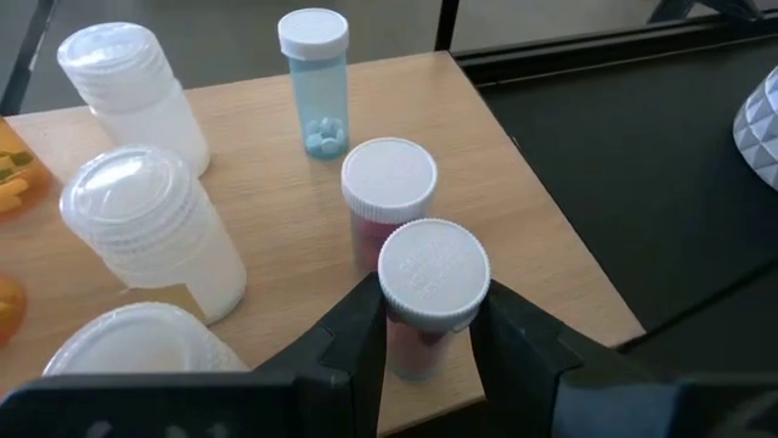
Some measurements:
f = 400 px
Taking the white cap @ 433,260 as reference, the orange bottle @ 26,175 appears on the left side in the photo.
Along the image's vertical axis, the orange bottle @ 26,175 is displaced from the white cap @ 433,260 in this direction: up.
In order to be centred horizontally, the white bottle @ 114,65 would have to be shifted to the right.
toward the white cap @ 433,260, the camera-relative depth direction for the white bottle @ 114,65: closer
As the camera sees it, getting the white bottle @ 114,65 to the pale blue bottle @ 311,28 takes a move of 64 millimeters to the right, 19 millimeters up and 15 millimeters forward.
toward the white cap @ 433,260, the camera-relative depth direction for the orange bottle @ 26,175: closer
